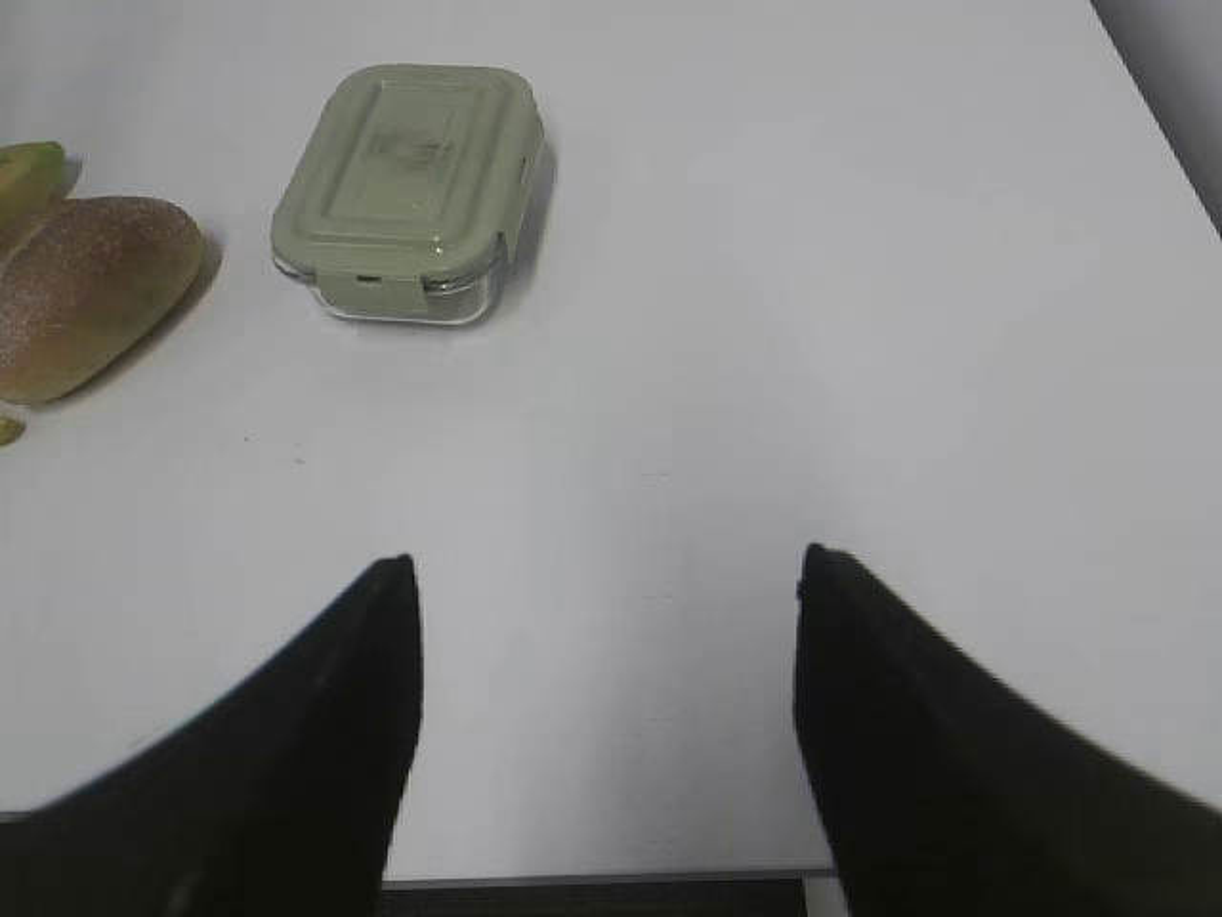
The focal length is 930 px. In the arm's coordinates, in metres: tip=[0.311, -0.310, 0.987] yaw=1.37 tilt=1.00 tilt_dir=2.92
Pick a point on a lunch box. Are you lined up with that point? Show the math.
Lunch box: pixel (405, 188)
Going straight down, the gripper lands at: (570, 877)
Offset right in the image ≈ -0.077 m
Offset up in the image ≈ 0.271 m
Image right, in the arm's axes = (cos(yaw), sin(yaw)) = (cos(1.37), sin(1.37)) = (0.199, 0.980)
Image up, in the arm's axes = (-sin(yaw), cos(yaw)) = (-0.980, 0.199)
Move = offset right × image right + offset up × image up = -0.077 × (0.199, 0.980) + 0.271 × (-0.980, 0.199) = (-0.281, -0.022) m
Goal = tip + move = (0.311, -0.310) + (-0.281, -0.022) = (0.030, -0.332) m
Length of the move = √((-0.281)² + (-0.022)²) = 0.282 m
Lined up (within 0.02 m)? 0.282 ≥ 0.02, so no
